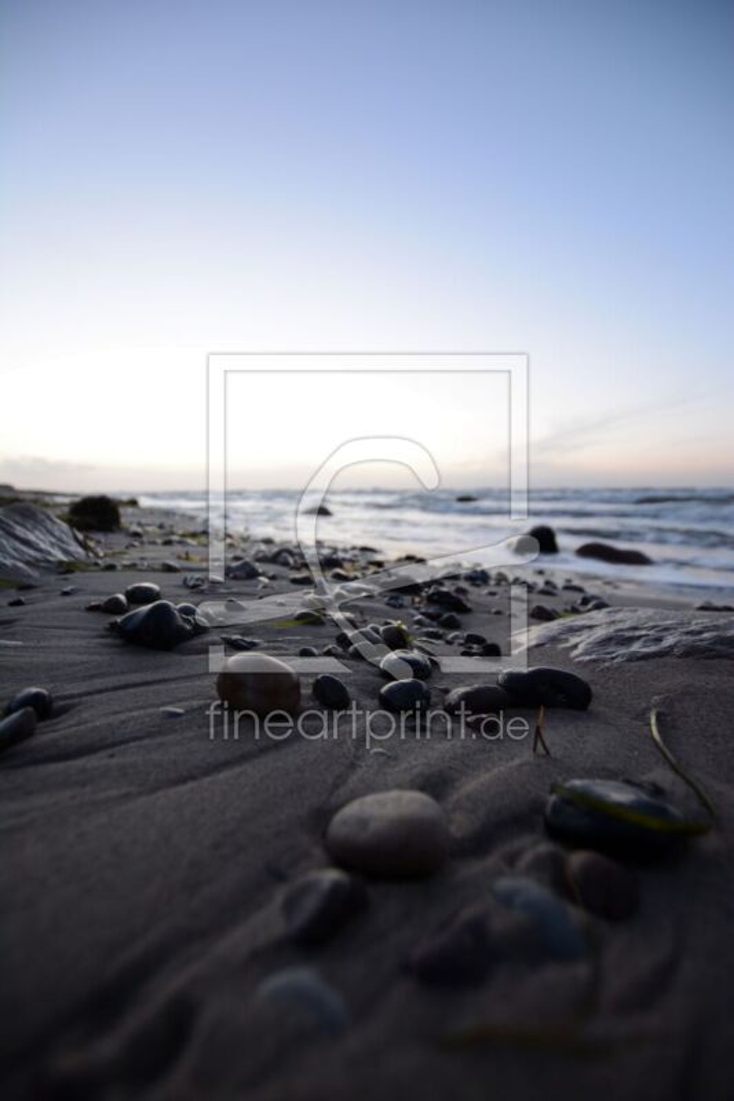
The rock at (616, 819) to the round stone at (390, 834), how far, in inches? 4.3 inches
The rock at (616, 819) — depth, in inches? 13.5 inches
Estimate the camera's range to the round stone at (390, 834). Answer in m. 0.332 metres
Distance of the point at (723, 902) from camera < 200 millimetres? nope
